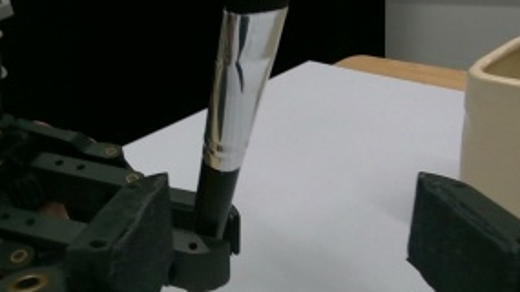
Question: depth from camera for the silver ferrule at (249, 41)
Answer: around 0.092 m

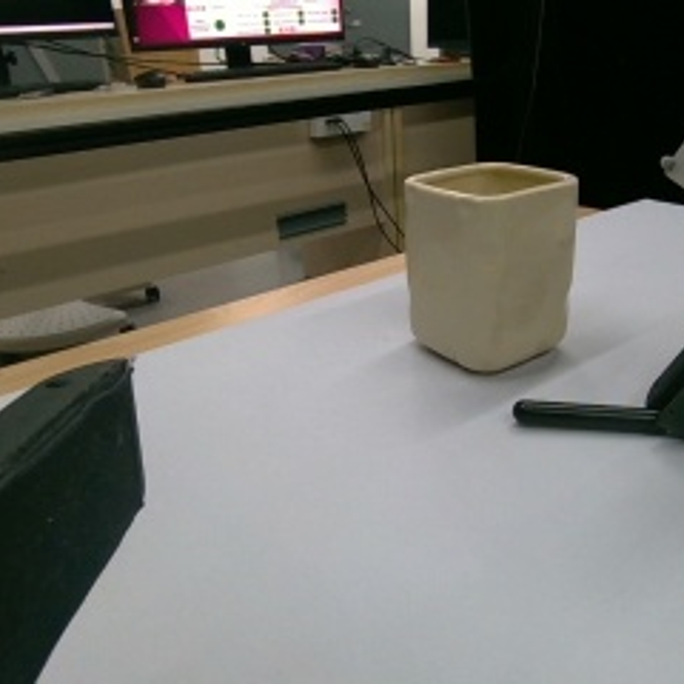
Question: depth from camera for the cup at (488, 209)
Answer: around 0.318 m

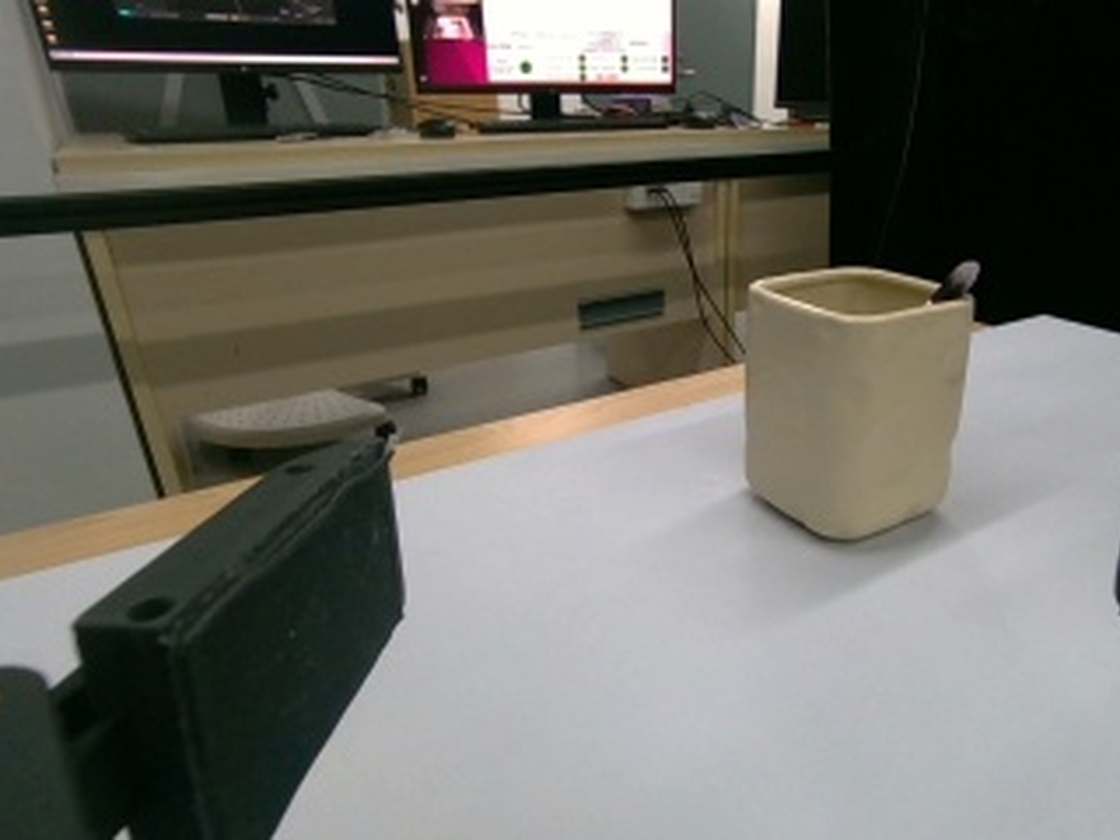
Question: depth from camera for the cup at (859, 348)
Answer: around 0.302 m

